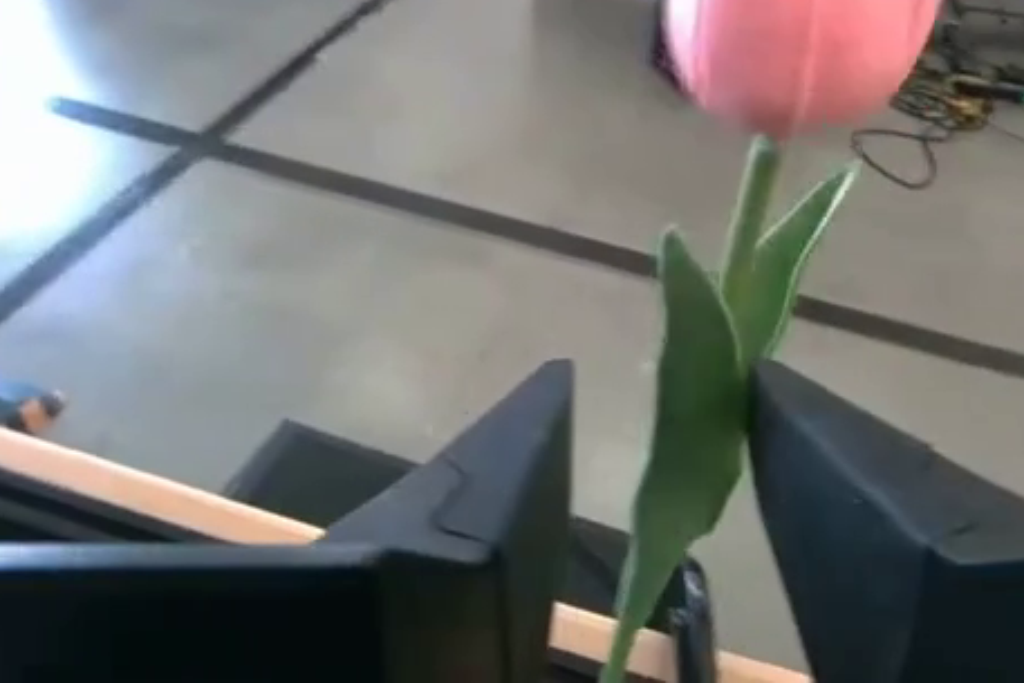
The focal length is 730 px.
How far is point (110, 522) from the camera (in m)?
0.320
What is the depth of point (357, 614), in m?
0.033
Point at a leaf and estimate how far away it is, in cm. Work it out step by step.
Location: (697, 428)
Endpoints: (648, 458), (737, 470)
Size in pixels = √((737 − 648)² + (470 − 458)²) = 90 px
Actual size ≈ 1.4 cm
Depth = focal length × actual size ÷ size in pixels = 730 × 1.4 ÷ 90 = 11.4 cm
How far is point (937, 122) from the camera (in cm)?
219.8
